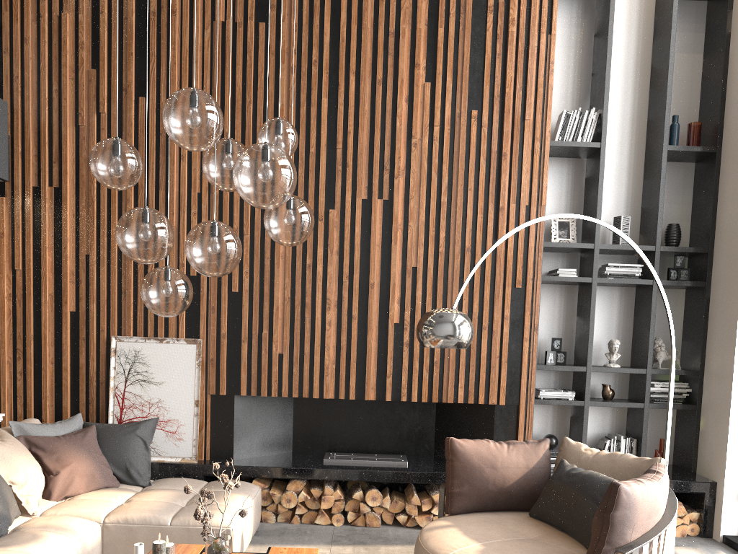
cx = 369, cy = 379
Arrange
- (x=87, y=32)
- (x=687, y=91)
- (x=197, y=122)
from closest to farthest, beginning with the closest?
(x=197, y=122)
(x=87, y=32)
(x=687, y=91)

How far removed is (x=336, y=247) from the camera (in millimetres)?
5064

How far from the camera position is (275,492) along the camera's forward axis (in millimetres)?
5095

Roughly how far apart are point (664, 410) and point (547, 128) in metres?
2.68

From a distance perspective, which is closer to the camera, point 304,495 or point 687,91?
point 304,495

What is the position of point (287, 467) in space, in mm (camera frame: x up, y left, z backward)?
(-698, 649, -5052)

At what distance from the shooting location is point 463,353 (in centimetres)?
513

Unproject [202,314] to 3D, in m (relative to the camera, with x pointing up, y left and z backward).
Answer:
(0.52, 1.35, -5.09)

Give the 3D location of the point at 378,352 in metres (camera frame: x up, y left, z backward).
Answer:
(0.22, -0.07, -5.14)

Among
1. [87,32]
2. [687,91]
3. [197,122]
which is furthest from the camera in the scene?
[687,91]

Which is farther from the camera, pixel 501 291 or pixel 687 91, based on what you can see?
pixel 687 91

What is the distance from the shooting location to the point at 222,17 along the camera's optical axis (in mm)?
4912

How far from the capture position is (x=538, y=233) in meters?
5.07

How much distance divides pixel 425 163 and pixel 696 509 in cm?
358

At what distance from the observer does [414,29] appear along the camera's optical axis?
4.94 meters

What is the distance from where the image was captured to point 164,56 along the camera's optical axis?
4.93 m

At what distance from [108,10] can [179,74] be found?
2.40ft

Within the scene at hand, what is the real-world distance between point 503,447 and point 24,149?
4357 mm

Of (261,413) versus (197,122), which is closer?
(197,122)

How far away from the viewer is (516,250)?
5.08m

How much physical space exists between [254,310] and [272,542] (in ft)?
6.00

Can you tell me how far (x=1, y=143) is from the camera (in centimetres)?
488

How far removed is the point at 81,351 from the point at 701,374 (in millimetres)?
5140
